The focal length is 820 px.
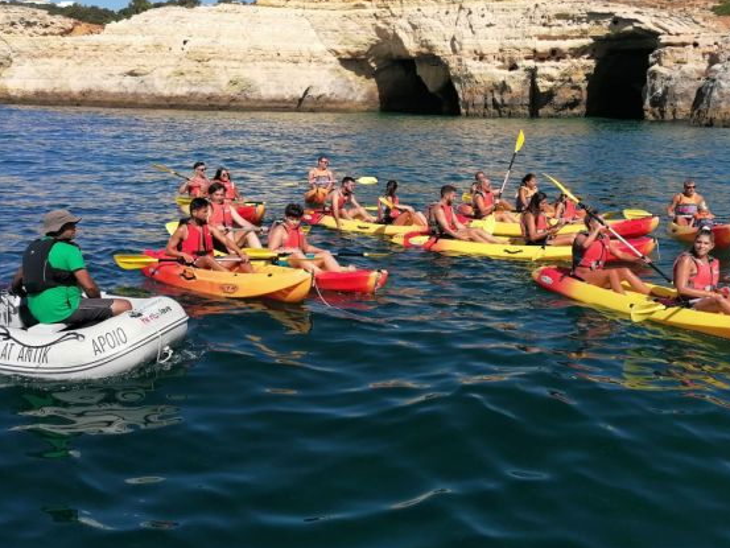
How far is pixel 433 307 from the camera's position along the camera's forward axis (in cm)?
1009

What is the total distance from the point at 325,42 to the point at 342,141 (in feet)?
63.7

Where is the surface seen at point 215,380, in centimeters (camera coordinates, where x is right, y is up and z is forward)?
(-136, -97, 761)

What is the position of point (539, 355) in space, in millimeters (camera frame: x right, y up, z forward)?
(1754, -820, 8254)

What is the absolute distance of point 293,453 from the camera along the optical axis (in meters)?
6.09

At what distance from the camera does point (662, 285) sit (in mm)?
10649

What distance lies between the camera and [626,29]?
41468 mm

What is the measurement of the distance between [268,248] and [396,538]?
7.16 metres

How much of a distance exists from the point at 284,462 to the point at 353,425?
81 centimetres

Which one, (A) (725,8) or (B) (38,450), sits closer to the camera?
(B) (38,450)

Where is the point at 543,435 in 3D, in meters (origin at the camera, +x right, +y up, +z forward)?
(1.39, -1.25, 6.41)

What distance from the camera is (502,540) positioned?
16.1ft

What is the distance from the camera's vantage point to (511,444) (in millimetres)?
6270

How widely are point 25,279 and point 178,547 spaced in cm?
356

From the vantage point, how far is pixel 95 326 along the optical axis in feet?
24.5

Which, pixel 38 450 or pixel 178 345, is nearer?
pixel 38 450

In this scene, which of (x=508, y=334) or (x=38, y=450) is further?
(x=508, y=334)

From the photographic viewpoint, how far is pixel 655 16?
42.2 m

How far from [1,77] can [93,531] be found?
57.3m

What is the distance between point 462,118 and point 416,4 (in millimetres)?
7292

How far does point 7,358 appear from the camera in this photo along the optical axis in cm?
734

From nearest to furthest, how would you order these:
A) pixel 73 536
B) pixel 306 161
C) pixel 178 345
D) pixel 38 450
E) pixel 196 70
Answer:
pixel 73 536
pixel 38 450
pixel 178 345
pixel 306 161
pixel 196 70

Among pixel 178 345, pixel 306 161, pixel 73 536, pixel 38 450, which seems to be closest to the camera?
pixel 73 536
